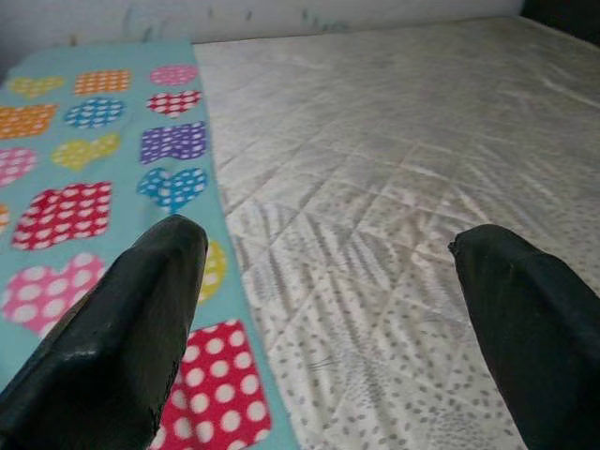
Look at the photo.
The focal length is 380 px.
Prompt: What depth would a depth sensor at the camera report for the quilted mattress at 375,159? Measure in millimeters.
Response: The depth is 749 mm.

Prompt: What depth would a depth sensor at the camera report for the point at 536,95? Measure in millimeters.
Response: The depth is 975 mm.

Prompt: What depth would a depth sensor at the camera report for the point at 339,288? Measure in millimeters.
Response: The depth is 525 mm.

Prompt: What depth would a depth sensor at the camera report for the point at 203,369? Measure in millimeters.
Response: The depth is 434 mm.

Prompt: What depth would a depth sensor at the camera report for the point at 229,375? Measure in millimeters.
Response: The depth is 431 mm.

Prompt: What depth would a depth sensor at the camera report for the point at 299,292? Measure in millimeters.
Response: The depth is 521 mm.

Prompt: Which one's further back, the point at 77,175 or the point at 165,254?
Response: The point at 77,175, it's more distant.

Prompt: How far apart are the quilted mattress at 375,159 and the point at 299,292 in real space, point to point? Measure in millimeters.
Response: Somewhere around 351 mm.

